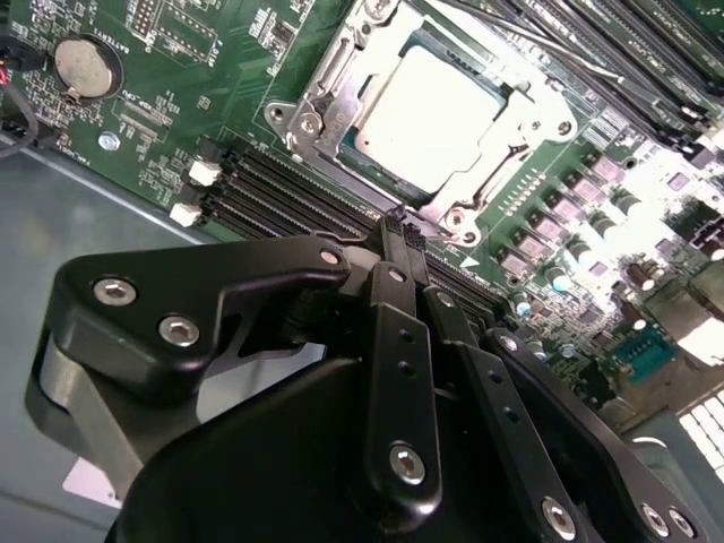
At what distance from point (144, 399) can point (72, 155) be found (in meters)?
0.158

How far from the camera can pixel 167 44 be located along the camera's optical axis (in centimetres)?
16.0

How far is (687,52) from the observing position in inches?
5.97

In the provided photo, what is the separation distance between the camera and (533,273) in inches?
7.99

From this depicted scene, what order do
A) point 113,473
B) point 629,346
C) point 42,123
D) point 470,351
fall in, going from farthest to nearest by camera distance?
point 629,346 > point 42,123 > point 470,351 > point 113,473

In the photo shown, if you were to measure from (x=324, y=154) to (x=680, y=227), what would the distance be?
0.152m

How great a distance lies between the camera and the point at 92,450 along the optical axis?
7.4cm

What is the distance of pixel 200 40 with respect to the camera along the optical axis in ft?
0.520

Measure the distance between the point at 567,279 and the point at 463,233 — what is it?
50mm

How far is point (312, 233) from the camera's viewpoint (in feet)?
0.638

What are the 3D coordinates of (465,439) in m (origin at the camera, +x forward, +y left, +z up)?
(0.083, -0.020, -0.032)

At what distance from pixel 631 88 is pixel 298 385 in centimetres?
15.9

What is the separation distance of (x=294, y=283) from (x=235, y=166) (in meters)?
0.092

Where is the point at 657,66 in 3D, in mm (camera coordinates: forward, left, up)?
(155, -104, 71)

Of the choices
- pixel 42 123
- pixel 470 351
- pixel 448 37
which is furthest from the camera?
pixel 42 123

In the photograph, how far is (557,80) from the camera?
0.524 ft

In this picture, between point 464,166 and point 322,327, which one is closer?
point 322,327

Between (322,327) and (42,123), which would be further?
(42,123)

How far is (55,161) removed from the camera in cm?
17.9

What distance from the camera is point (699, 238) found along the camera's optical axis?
178 millimetres

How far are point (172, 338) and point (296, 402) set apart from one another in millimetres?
22

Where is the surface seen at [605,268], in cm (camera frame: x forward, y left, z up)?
(20.0, -11.0, 0.0)
